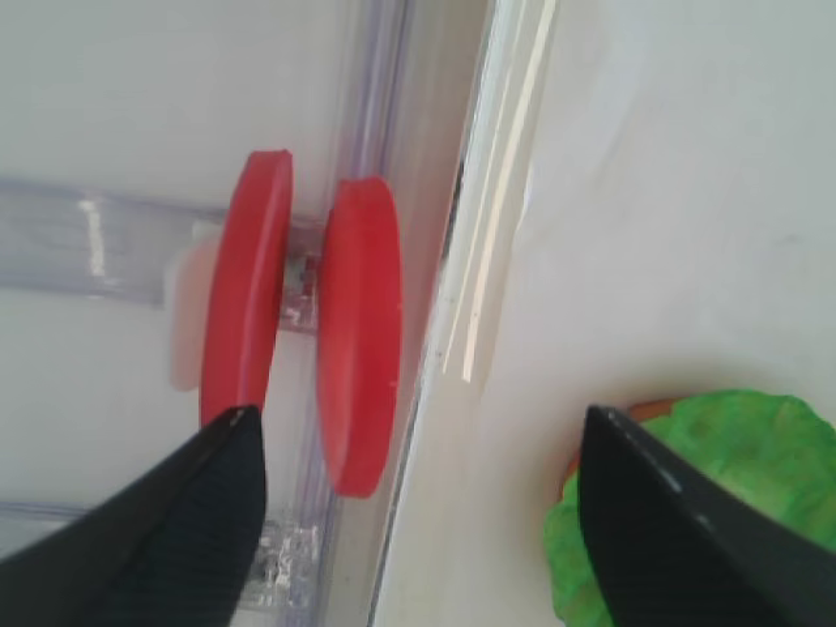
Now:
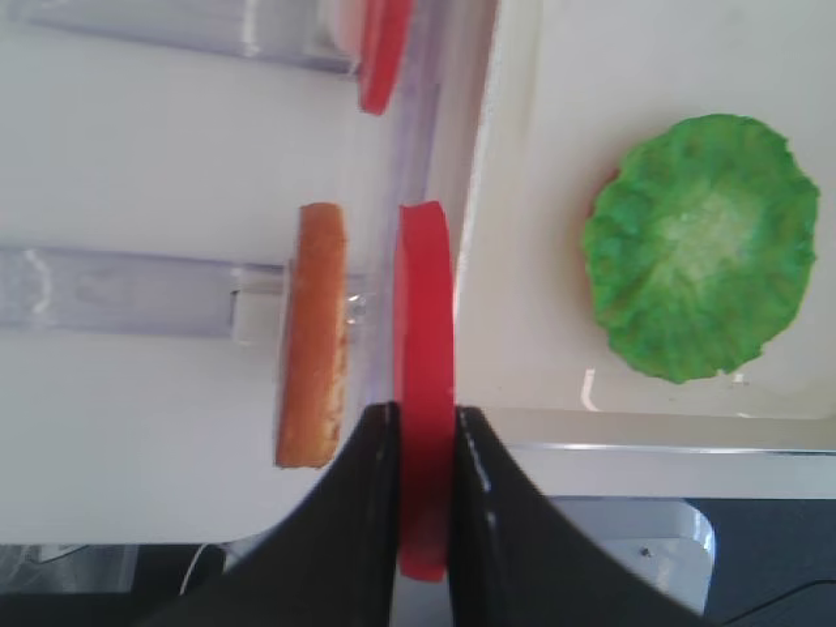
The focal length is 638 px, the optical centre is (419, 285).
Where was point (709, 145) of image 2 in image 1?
[732, 424]
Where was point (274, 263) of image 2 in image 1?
hidden
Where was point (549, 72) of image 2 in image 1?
[528, 307]
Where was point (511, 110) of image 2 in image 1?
[474, 350]
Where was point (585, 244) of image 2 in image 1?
[549, 534]
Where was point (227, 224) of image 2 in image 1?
[111, 471]
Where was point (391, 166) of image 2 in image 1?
[314, 412]
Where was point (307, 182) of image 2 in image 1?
hidden
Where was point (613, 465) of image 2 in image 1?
out of view
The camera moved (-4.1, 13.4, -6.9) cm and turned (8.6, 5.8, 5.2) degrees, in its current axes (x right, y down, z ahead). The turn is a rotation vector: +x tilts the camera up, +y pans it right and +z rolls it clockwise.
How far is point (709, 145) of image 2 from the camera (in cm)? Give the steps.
In image 1: (732, 424)
Lens distortion: small
Corrected for the turn = (732, 424) rotated by (-8.6, -5.8, -5.2) degrees = (682, 493)
Disparity in y = 493 − 145 = 348 px
Pixels from centre = 493 − 285 = 208 px
Depth = (focal length × move down − pixels from centre × move ahead) / disparity = (638 × 13.4 − 208 × (-6.9)) / 348 = (8549.2 − (-1435.2)) / 348 = 9984.4 / 348 = 28.7 cm
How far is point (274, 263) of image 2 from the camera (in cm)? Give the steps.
In image 1: hidden, so can't triangulate
Estimated depth ≈ 27.8 cm
